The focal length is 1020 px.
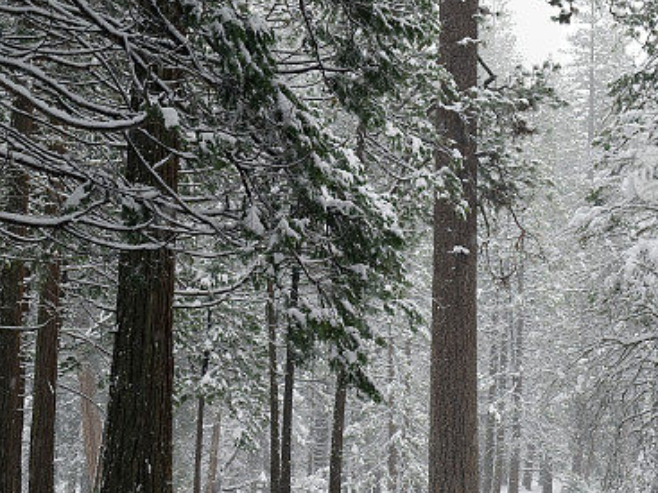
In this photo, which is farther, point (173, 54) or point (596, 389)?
point (596, 389)

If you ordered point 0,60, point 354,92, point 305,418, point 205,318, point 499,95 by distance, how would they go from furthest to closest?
point 305,418
point 205,318
point 499,95
point 354,92
point 0,60

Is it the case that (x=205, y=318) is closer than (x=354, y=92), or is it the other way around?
(x=354, y=92)

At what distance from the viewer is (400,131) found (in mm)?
14396

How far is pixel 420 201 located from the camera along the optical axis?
49.4 ft

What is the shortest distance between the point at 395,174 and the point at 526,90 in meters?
2.53

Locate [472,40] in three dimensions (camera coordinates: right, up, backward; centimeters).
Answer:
(218, 313, -1528)

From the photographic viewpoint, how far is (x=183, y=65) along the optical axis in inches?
319

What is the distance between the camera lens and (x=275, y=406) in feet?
72.5

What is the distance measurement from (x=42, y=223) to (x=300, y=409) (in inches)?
1523

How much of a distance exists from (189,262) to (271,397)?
5335 millimetres

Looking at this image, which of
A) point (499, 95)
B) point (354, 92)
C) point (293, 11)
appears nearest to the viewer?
point (354, 92)

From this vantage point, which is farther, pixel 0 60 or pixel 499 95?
pixel 499 95

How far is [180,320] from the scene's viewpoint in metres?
19.4

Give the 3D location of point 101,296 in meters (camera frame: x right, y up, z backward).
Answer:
(-4.27, -0.93, -19.10)

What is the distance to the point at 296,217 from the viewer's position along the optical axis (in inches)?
330

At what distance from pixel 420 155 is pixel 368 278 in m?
6.02

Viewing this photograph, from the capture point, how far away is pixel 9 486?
17.2 m

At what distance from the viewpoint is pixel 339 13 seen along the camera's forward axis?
12.0 metres

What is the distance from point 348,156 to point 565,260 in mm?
36266

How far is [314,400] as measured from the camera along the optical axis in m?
45.0

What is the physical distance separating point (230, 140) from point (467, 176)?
8.24m

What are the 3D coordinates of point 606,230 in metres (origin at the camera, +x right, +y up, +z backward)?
(5.91, 0.36, -21.77)
